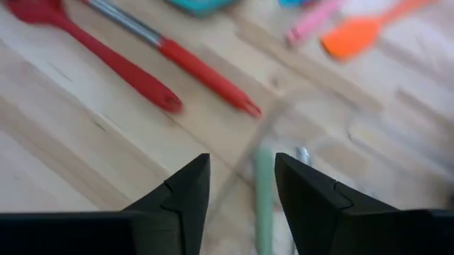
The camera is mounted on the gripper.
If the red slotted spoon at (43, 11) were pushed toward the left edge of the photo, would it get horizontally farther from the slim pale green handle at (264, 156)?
yes
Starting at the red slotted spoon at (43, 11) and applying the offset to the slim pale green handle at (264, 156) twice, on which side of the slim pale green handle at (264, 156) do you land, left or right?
right
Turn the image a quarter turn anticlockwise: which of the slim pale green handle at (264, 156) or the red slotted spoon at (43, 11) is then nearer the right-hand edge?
the slim pale green handle
